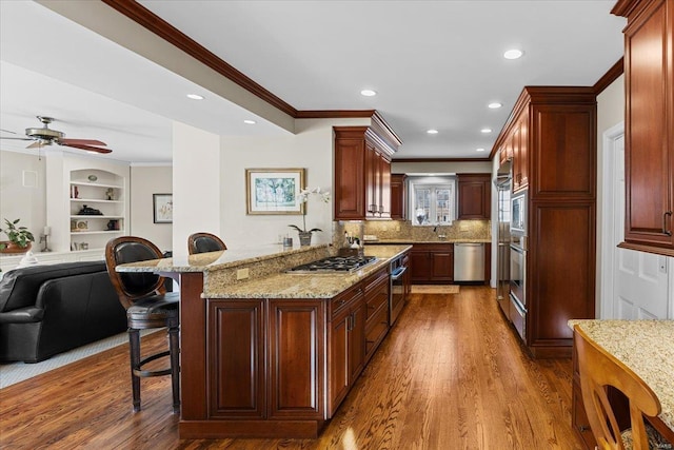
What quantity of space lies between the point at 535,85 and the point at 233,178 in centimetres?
317

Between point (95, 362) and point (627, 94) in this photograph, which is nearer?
point (627, 94)

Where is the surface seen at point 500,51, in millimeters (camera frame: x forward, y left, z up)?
(3039, -1157, 1228)

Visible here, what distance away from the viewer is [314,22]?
260 centimetres

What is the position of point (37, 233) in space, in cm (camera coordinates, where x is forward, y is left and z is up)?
(775, 540, -15)

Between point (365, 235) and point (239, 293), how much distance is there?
21.9 feet

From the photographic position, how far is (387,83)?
3783mm

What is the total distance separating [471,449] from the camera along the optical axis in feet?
7.89

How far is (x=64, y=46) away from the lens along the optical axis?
90.8 inches

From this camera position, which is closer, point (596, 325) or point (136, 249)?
point (596, 325)

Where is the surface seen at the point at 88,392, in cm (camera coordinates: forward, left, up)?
(321, 185, -125)

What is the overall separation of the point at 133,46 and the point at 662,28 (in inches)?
102

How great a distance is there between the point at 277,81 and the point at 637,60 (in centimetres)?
259

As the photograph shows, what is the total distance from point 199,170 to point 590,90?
4021mm

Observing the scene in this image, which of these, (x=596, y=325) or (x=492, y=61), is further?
(x=492, y=61)

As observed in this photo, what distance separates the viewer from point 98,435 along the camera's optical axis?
101 inches

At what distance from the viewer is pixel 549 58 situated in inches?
125

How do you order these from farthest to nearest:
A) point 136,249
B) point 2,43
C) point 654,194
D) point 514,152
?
point 514,152 → point 136,249 → point 2,43 → point 654,194

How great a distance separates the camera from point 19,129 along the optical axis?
238 inches

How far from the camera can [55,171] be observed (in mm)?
7867

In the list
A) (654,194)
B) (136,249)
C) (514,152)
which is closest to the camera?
(654,194)

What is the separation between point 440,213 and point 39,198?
7740mm

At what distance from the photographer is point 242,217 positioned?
4824 mm
